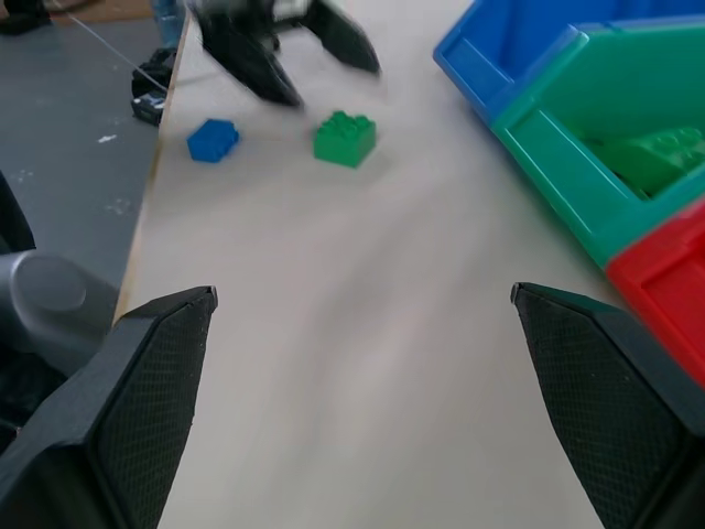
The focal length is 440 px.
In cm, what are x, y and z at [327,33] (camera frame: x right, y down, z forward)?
(-1.3, -16.7, 31.3)

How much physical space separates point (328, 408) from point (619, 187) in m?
0.162

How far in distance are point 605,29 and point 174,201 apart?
261 mm

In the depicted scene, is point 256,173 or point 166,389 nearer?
point 166,389

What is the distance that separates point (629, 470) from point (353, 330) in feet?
0.469

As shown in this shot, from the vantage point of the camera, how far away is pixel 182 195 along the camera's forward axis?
27.4 centimetres

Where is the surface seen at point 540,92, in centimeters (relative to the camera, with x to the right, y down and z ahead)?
(10.7, -9.4, 23.7)

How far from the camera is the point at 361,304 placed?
0.212 m

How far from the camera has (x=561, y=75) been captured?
0.760ft

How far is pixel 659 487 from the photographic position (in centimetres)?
5.9

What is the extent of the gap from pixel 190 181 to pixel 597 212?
0.776 feet

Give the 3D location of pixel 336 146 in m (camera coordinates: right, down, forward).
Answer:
(-0.006, -0.076, 0.280)

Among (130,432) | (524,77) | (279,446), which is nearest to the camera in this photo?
(130,432)

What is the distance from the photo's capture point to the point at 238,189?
11.00 inches

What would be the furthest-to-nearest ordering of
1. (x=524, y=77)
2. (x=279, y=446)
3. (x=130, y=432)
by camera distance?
(x=524, y=77)
(x=279, y=446)
(x=130, y=432)

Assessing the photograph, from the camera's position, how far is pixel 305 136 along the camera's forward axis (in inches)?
12.51

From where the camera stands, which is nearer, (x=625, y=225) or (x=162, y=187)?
(x=625, y=225)

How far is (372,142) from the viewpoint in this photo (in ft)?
0.968

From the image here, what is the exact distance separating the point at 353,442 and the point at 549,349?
99mm

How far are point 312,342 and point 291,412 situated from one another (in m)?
0.035

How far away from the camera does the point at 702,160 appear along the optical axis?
0.672 feet

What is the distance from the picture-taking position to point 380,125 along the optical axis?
0.331 meters

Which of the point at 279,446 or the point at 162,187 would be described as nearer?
the point at 279,446
